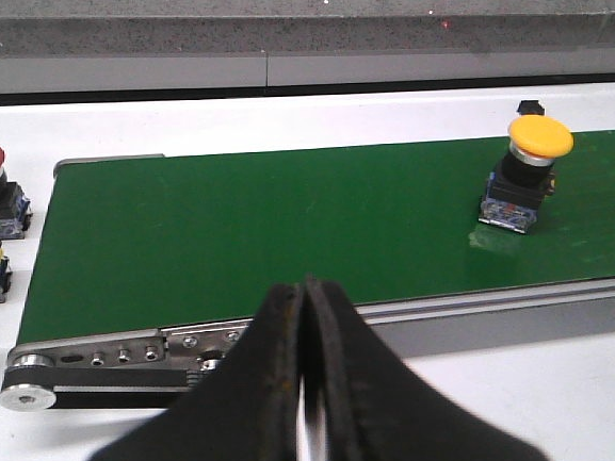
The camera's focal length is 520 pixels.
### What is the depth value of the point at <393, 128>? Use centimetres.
55.8cm

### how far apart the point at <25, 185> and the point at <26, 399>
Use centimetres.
24.8cm

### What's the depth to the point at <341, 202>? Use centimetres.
37.6cm

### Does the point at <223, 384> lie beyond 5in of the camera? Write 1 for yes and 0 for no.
0

